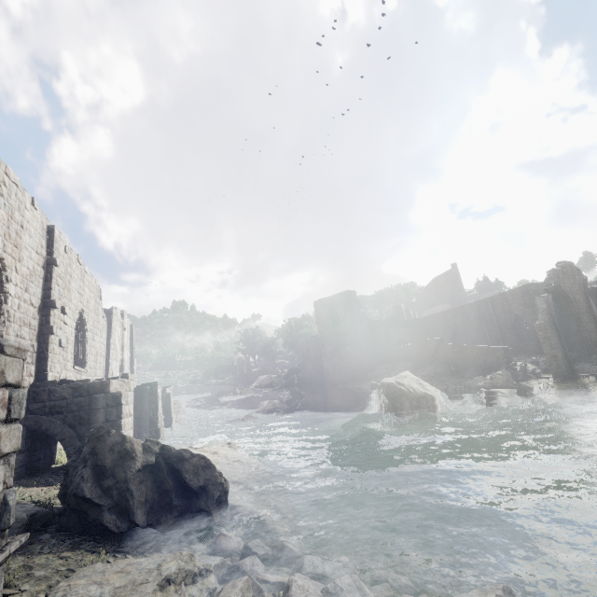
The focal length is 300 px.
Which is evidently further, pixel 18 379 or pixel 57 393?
pixel 57 393

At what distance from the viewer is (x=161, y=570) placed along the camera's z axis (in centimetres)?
489

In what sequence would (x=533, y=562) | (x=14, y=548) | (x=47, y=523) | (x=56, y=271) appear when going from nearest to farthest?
1. (x=14, y=548)
2. (x=533, y=562)
3. (x=47, y=523)
4. (x=56, y=271)

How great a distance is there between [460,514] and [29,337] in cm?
1539

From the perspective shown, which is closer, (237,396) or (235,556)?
(235,556)

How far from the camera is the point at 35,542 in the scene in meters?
5.93

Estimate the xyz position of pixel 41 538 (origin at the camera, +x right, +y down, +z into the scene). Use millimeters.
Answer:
(-5230, 4888, 6074)

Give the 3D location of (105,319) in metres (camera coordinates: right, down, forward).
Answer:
(-13.44, 1.46, 20.83)

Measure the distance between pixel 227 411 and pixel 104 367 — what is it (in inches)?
675

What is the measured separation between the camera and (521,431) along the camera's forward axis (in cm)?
1485

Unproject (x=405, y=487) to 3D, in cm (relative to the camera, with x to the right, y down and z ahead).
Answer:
(396, 701, 1108)

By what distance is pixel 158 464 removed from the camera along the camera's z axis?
7.60m

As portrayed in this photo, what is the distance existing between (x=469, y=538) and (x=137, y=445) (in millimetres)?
8581

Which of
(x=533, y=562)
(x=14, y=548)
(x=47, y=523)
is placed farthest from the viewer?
(x=47, y=523)

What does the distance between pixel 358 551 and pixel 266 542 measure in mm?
2152

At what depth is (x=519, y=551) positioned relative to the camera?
664 centimetres

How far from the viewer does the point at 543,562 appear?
610 cm

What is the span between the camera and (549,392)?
18359 mm

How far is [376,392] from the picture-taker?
1043 inches

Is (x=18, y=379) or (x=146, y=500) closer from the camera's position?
(x=18, y=379)

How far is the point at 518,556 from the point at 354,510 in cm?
412

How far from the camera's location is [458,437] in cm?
1658

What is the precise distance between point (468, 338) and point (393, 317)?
36.5ft
